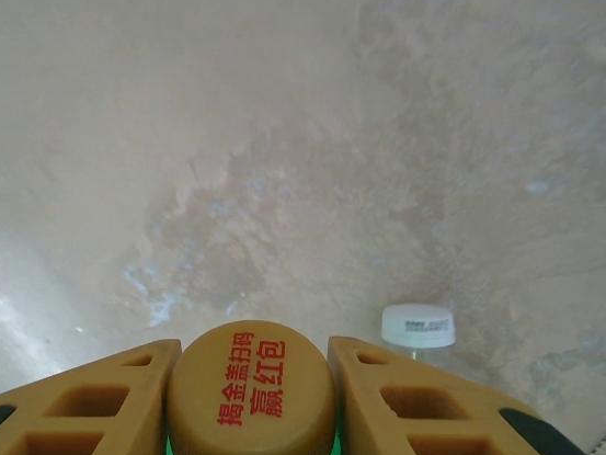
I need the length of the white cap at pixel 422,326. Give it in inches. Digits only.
1.5
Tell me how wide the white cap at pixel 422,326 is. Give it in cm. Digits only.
2.5
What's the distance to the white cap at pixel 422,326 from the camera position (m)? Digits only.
0.236
